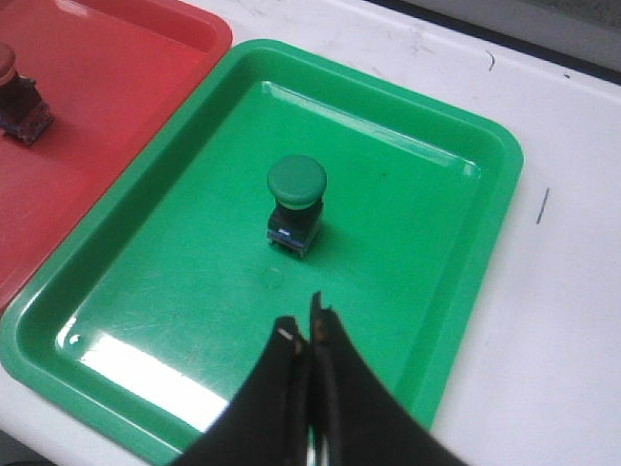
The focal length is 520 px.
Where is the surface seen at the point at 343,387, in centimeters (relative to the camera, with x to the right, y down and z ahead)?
(0.5, 2.4, 8.2)

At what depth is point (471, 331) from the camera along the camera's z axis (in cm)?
36.1

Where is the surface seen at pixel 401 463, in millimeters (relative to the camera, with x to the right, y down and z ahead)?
(11, 27, 64)

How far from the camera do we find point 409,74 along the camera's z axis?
48.1cm

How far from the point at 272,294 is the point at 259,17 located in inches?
11.62

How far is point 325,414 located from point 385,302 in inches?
11.61

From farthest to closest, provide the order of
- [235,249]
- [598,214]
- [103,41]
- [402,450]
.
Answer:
[103,41]
[598,214]
[235,249]
[402,450]

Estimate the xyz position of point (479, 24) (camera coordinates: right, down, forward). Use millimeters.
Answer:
(164, -203, 506)

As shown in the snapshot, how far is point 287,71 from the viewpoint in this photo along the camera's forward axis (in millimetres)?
451

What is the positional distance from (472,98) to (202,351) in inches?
12.60

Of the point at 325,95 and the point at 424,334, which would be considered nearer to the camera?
the point at 424,334

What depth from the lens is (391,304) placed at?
1.205 ft

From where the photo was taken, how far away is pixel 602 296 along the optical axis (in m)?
0.38

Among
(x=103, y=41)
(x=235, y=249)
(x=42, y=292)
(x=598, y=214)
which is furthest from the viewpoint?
(x=103, y=41)

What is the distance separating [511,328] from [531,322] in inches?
0.62

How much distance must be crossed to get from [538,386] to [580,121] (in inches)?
9.66

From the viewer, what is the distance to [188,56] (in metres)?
0.47

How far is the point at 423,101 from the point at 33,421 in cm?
35.5

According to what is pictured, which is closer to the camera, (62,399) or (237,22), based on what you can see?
(62,399)

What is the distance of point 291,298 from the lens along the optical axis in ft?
1.20

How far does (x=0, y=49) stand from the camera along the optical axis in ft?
1.20

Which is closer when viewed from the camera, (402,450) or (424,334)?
(402,450)

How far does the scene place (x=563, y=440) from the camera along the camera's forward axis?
13.05 inches
